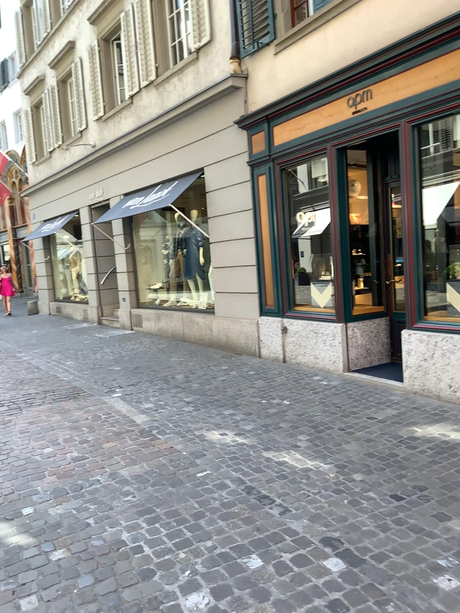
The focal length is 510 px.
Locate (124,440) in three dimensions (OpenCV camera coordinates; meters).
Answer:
(-0.92, 1.18, 4.44)

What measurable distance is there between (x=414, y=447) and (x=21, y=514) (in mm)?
2839

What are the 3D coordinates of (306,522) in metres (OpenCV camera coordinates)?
(0.44, 1.25, 2.95)

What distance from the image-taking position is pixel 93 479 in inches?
145

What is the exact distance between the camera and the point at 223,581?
8.06 ft

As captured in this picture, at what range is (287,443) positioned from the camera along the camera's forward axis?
419 centimetres

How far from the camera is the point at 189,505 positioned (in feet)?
10.5

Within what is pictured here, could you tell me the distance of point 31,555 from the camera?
2781mm

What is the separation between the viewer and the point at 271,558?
8.60 feet

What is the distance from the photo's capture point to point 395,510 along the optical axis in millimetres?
3055

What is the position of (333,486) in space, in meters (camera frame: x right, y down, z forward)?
(0.68, 1.20, 3.39)

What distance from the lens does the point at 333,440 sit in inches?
165

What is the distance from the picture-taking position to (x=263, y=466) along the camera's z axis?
148 inches

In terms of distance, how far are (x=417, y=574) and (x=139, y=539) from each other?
1458 millimetres
